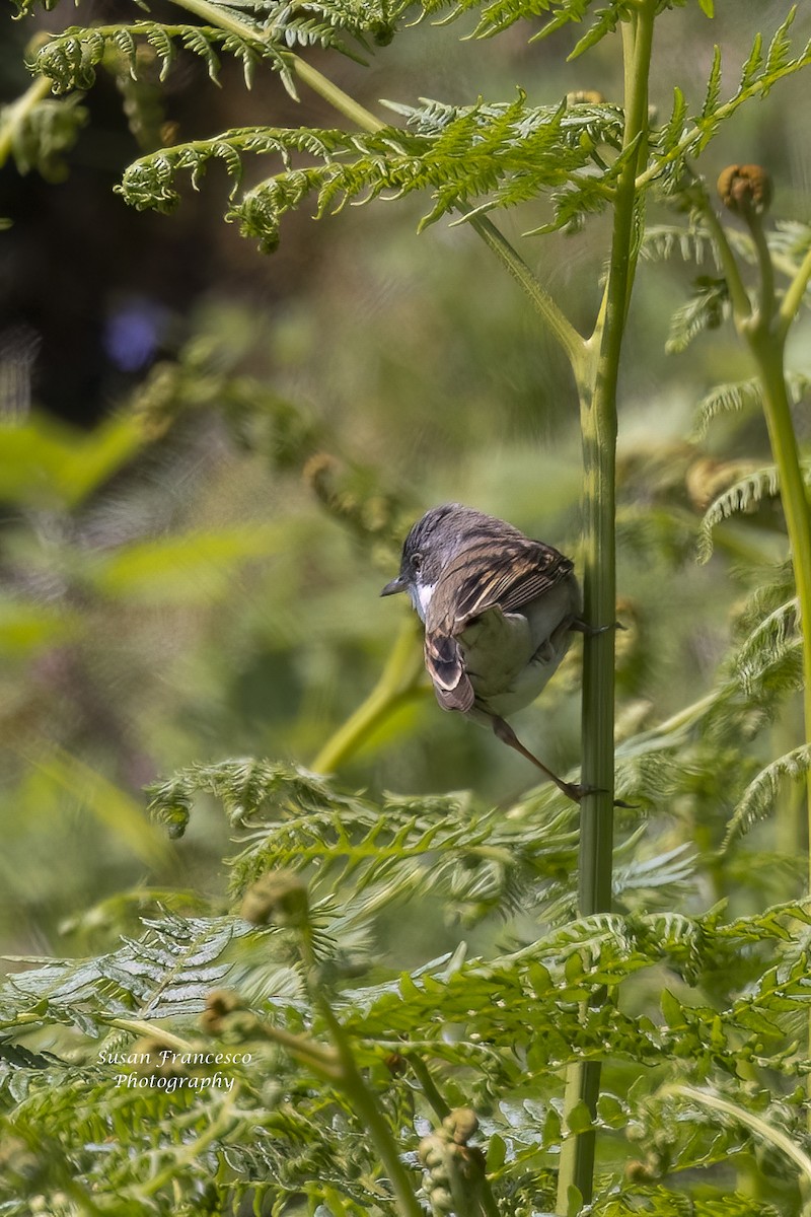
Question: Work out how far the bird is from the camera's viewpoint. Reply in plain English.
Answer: Roughly 61.5cm.

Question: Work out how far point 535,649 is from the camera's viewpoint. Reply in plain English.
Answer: Roughly 60.9cm.

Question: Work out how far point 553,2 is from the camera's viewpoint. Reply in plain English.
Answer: Roughly 43.6cm.

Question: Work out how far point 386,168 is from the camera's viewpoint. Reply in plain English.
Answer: Roughly 43.9cm.

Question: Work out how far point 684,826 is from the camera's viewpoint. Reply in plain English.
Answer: Roughly 66.3cm.

